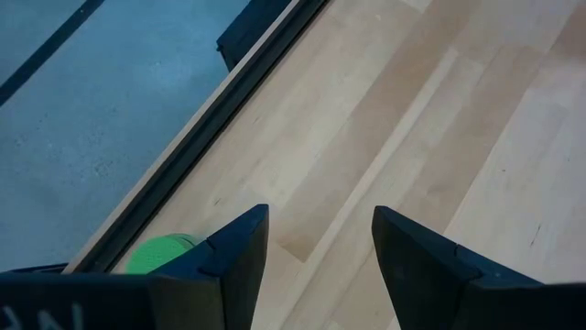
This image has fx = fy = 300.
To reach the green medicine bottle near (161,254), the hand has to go left.
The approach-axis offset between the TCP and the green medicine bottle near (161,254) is 7.0cm.
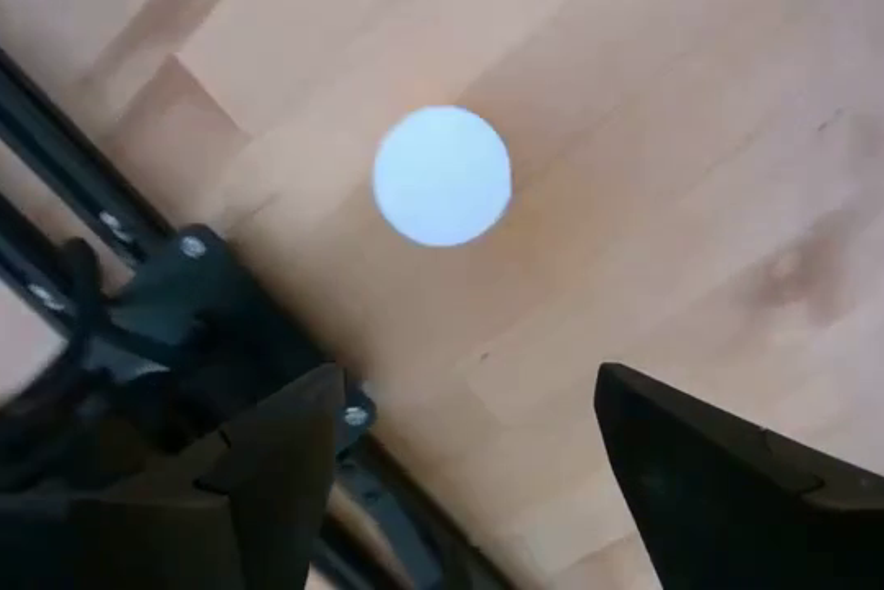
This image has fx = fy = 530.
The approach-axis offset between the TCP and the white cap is 7.4cm.
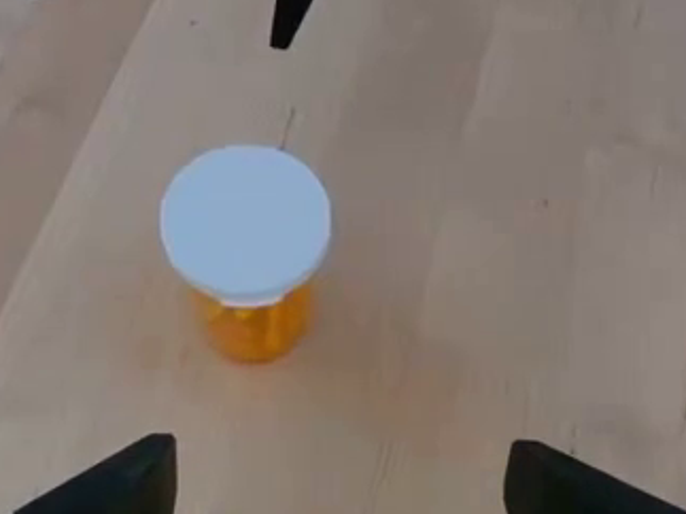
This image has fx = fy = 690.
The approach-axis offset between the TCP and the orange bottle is 8.2cm.
